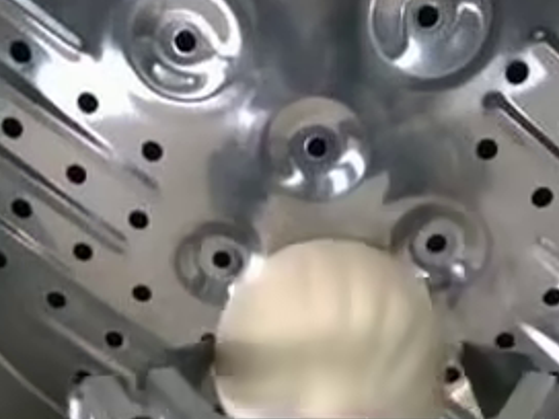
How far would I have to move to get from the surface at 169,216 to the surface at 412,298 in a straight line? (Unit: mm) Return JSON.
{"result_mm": 87}
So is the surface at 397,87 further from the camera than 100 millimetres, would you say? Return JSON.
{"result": true}
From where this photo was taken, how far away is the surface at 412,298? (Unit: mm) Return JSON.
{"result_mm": 232}
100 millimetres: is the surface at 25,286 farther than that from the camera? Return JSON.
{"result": true}
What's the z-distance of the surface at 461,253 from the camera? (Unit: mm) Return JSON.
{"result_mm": 222}
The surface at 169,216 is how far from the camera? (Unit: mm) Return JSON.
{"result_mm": 227}
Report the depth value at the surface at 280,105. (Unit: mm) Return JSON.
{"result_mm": 209}
